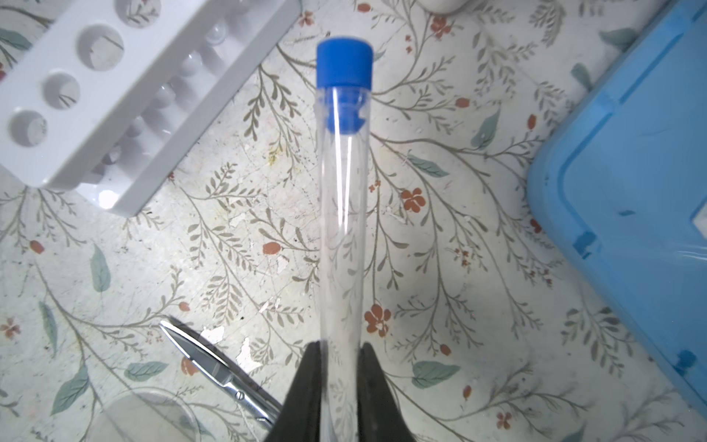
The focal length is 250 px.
Input: Quick one: depth of the spot at pixel (457,264)? (in centimeters) Round it. Spell it out.
Output: sixteen centimetres
Input: What distance separates the spot at pixel (212,193) from the camera? (in centimeters) Round it. Spell it out.
Output: fifteen centimetres
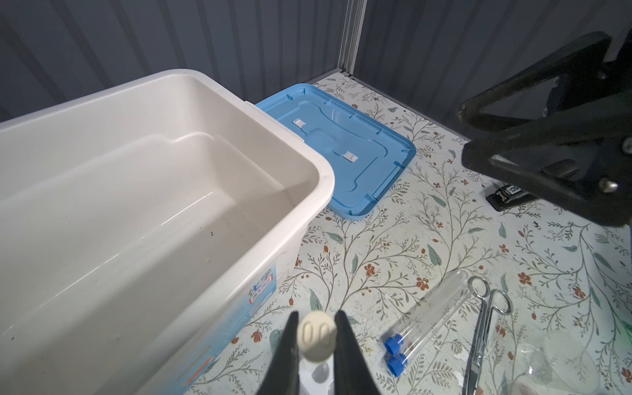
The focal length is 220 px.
Input: Quick one: depth of the spot at pixel (431,146)? (in centimeters) Round it. Spell it out.
Output: forty-nine centimetres
Input: What distance separates the spot at pixel (60,96) from the camera? (in centimeters) Round it. Spell it out.
Output: thirty centimetres
